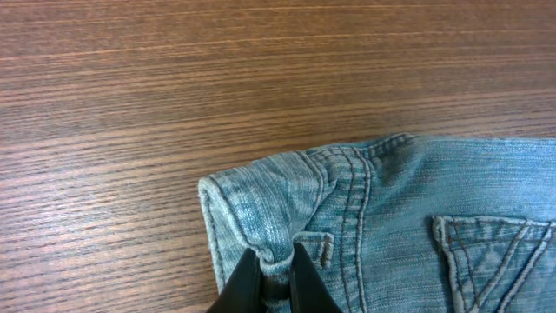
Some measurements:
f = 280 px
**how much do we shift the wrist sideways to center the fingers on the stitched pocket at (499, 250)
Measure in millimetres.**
105 millimetres to the right

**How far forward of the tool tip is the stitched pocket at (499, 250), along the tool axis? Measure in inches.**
~1.1 inches

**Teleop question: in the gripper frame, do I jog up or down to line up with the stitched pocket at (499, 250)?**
down

